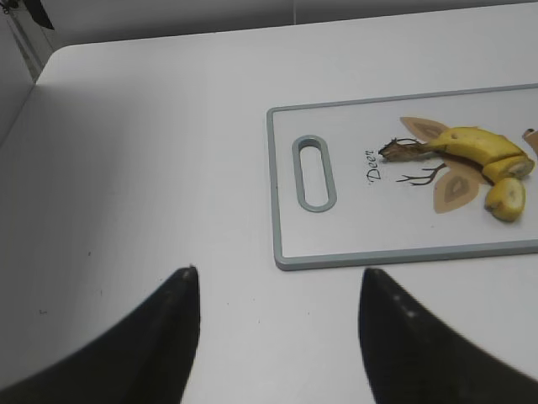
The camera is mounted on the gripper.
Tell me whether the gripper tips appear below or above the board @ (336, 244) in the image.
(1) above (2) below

2

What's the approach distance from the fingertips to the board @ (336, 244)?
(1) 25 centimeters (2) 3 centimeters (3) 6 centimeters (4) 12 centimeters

1

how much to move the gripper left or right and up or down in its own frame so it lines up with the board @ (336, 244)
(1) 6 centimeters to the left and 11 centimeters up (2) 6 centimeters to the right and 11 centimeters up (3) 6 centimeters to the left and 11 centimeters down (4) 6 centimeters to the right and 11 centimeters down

4

